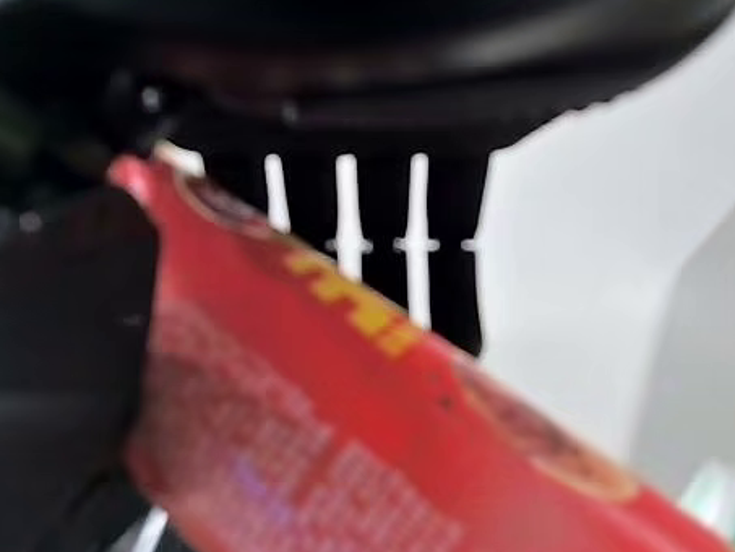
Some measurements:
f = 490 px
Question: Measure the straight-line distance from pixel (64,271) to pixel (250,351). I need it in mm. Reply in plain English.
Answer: It's about 34 mm.

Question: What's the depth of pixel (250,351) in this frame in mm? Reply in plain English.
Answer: Approximately 85 mm.

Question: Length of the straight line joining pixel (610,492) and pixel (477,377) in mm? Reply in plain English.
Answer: I'd say 27 mm.

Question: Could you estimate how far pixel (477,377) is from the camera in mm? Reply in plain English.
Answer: That's 89 mm.

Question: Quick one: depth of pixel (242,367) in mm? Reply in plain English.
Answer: The depth is 84 mm.

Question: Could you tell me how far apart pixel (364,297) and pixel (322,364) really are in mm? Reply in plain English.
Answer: I'd say 16 mm.

